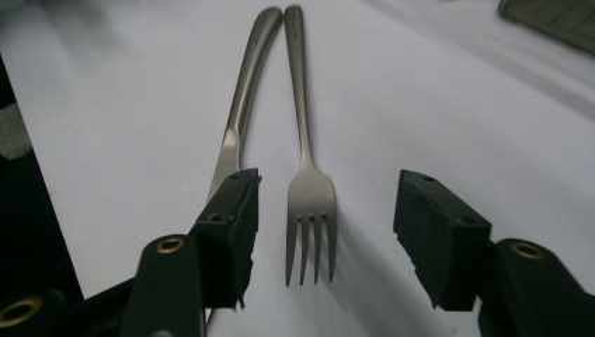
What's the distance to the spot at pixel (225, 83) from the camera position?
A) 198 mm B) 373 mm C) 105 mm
A
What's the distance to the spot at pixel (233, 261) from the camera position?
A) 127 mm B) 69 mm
B
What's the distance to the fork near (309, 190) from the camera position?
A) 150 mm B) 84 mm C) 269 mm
A
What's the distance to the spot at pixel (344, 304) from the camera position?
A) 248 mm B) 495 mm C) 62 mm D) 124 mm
D
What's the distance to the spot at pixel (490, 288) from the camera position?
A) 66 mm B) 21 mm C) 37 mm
A
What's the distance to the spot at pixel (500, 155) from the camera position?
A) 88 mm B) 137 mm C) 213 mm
B
